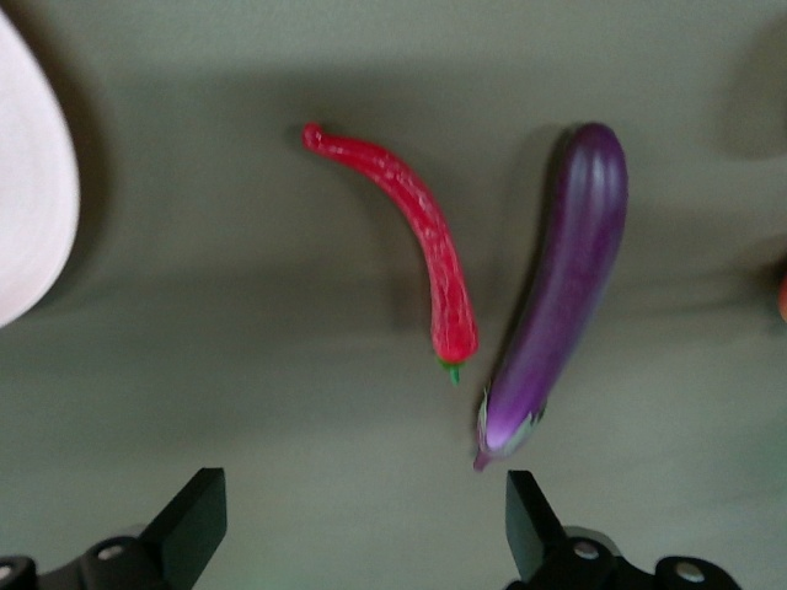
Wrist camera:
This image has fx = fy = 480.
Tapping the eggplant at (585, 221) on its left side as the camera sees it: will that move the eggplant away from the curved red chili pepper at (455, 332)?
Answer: Yes
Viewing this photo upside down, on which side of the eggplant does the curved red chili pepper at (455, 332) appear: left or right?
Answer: Right
